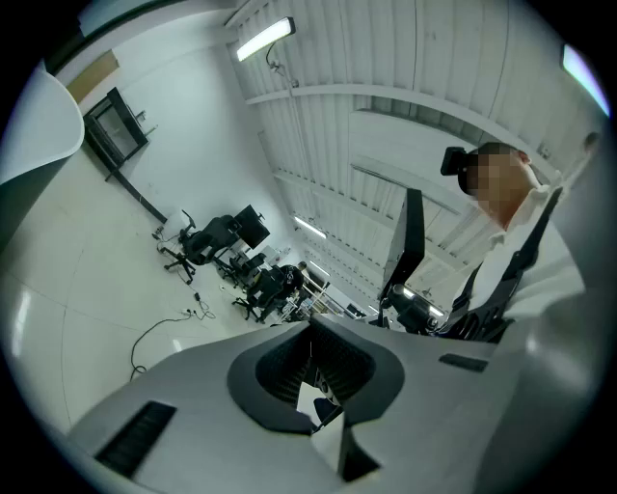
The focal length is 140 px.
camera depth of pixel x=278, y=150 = 3.17 metres
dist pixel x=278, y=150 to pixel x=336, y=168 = 1.71 metres
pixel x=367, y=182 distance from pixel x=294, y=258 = 4.51 metres
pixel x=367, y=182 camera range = 2.28 metres
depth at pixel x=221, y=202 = 3.13 metres
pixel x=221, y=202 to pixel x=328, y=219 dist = 2.84 metres
